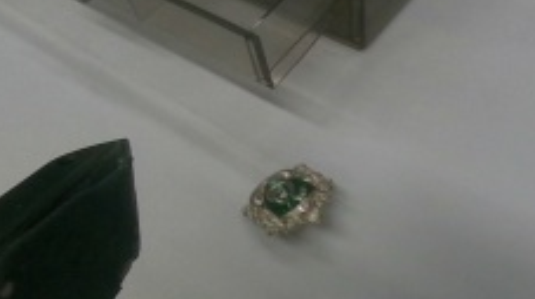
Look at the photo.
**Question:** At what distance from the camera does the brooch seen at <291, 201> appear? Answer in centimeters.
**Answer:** Estimated at 20.7 centimeters.

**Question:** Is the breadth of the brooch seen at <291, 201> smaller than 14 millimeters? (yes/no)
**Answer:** No

